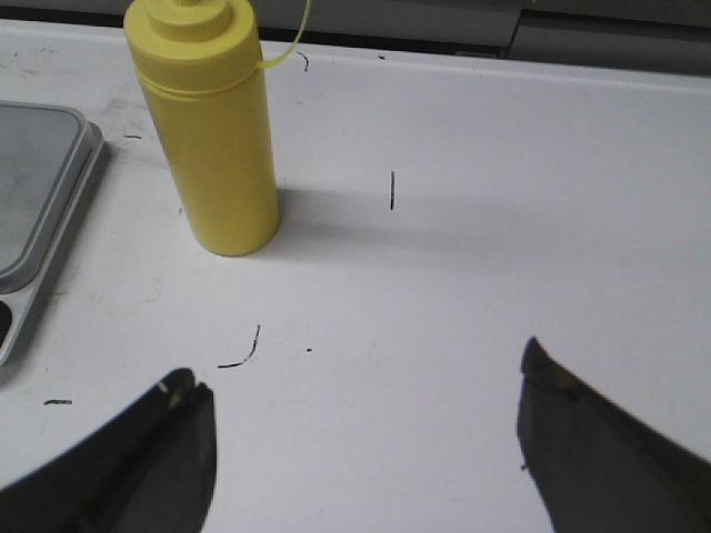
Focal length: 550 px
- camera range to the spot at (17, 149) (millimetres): 374
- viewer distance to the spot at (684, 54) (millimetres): 512
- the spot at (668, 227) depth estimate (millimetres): 421
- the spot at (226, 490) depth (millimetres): 302
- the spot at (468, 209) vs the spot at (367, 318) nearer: spot at (367, 318)
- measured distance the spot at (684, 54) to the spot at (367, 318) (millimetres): 403
